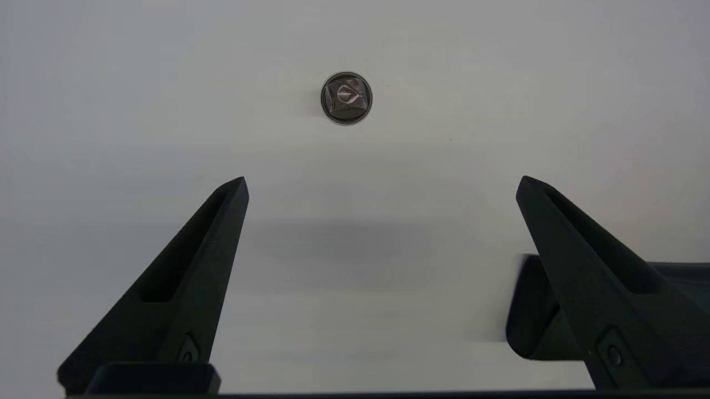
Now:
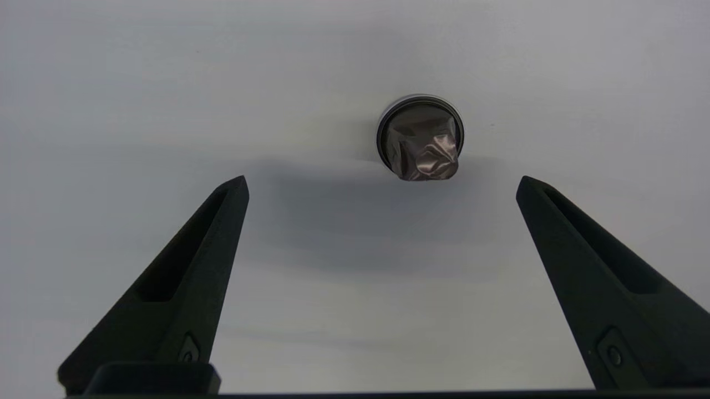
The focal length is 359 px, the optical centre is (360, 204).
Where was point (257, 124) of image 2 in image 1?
[250, 102]
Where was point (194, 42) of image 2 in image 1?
[214, 58]
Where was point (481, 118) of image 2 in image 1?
[380, 86]
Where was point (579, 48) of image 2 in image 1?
[426, 43]
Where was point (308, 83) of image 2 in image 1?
[278, 75]
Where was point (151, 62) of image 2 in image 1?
[189, 71]
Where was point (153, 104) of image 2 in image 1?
[188, 96]
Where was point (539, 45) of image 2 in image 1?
[404, 43]
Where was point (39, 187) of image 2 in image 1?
[110, 157]
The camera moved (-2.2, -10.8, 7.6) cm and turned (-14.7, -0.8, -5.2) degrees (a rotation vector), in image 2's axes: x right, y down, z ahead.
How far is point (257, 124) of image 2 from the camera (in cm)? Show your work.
In image 1: (250, 102)
Lens distortion: small
Without the rotation = (250, 102) rotated by (14.7, 0.8, 5.2) degrees = (258, -18)
Disparity in y = -18 - 124 = -142 px
Pixels from centre = -18 - 204 = -222 px
Depth = (focal length * move down - pixels from centre * move ahead) / disparity = (359 * (-10.8) - (-222) * 7.6) / (-142) = (-3877.2 - (-1687.2)) / (-142) = -2190 / (-142) = 15.4 cm
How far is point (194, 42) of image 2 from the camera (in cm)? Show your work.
In image 1: (214, 58)
Lens distortion: small
Without the rotation = (214, 58) rotated by (14.7, 0.8, 5.2) degrees = (217, -79)
Disparity in y = -79 - 42 = -121 px
Pixels from centre = -79 - 204 = -283 px
Depth = (focal length * move down - pixels from centre * move ahead) / disparity = (359 * (-10.8) - (-283) * 7.6) / (-121) = (-3877.2 - (-2150.8)) / (-121) = -1726.4 / (-121) = 14.3 cm
